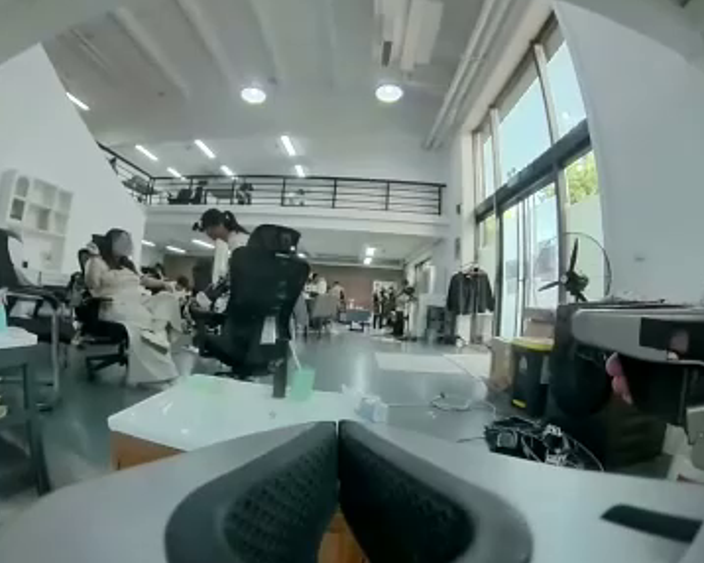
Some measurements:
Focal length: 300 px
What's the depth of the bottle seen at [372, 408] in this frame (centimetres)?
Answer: 74
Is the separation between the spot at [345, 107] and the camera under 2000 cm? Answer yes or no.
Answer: yes
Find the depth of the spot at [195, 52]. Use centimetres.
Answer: 540
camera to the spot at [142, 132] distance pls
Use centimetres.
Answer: 659
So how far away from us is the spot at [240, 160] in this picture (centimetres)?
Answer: 748
